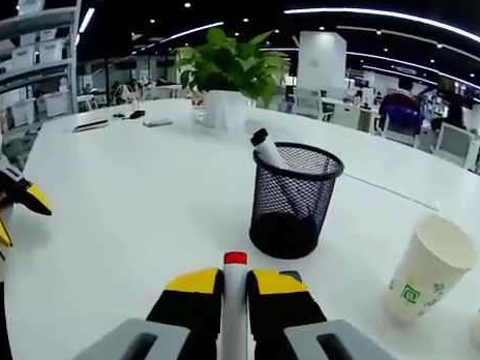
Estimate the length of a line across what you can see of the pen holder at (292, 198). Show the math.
Actual span ≈ 7.5 cm
Edges: (253, 198), (329, 202)
Span in pixels = √((329 − 253)² + (202 − 198)²) = 76 px
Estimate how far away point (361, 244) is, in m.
0.223
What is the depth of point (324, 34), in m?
4.122
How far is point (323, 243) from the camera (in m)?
0.230
